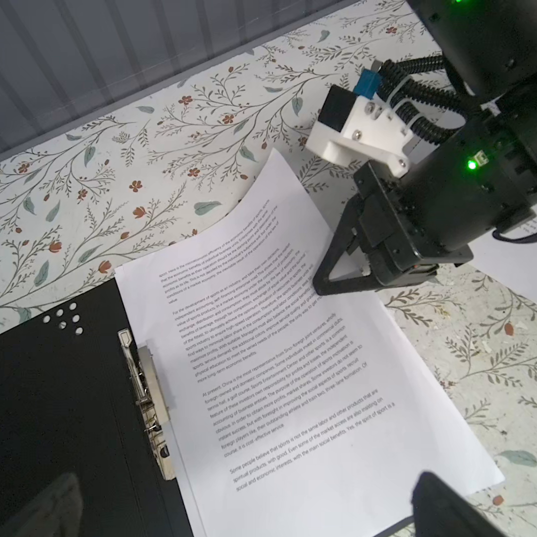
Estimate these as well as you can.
* **sideways alignment to the metal clip at (151, 395):** Left: 8.0 centimetres.
* **the metal clip at (151, 395) ahead of fingertips along the tool axis:** 17.3 centimetres.
